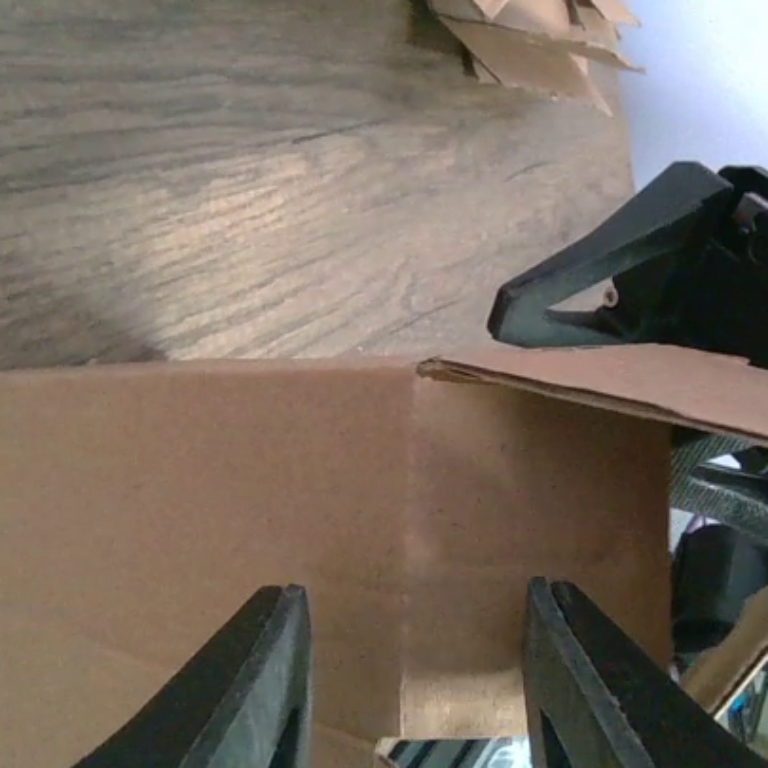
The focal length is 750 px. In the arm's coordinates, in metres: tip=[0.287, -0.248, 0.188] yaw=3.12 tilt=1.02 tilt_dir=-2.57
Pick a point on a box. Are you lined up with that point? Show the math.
Box: at (88, 518)
Spot straight below the gripper: (382, 618)
Gap right in the image ~ -0.001 m
Gap up in the image ~ 0.007 m
Image right, in the arm's axes = (cos(yaw), sin(yaw)) = (cos(3.12), sin(3.12)) = (-1.000, 0.022)
Image up, in the arm's axes = (-sin(yaw), cos(yaw)) = (-0.022, -1.000)
Move = gap right * image right + gap up * image up = -0.001 * (-1.000, 0.022) + 0.007 * (-0.022, -1.000) = (0.001, -0.007) m
Target = tip + move = (0.287, -0.248) + (0.001, -0.007) = (0.288, -0.255) m
Distance to move = sqrt(0.001**2 + (-0.007)**2) = 0.007 m
Lined up (within 0.02 m)? 0.007 < 0.02, so yes
